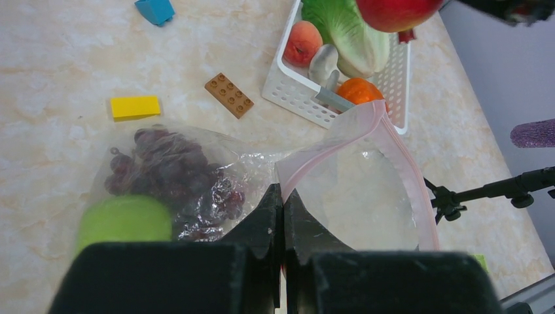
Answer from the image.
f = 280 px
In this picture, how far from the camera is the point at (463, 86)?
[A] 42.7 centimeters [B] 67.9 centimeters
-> B
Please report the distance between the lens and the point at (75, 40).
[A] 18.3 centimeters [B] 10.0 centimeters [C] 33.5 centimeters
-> C
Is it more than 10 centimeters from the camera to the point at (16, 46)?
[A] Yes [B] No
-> A
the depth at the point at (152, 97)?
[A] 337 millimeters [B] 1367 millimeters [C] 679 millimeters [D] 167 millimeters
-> A
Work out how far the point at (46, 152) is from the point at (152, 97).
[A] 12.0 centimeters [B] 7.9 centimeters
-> A
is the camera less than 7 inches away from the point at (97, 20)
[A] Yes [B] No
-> B
